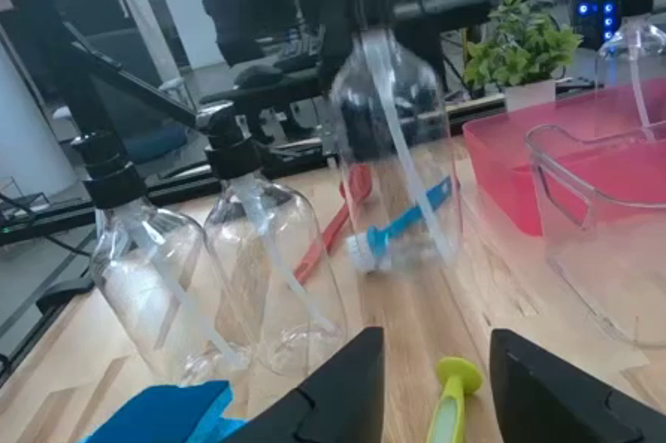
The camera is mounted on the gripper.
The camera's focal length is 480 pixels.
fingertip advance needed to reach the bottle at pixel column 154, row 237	18.8 centimeters
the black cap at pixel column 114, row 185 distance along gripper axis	18.4 centimeters
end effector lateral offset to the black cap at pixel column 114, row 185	left: 17.1 centimeters
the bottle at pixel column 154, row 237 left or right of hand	left
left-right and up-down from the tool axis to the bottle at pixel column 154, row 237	left: 15.5 centimeters / down: 3.4 centimeters
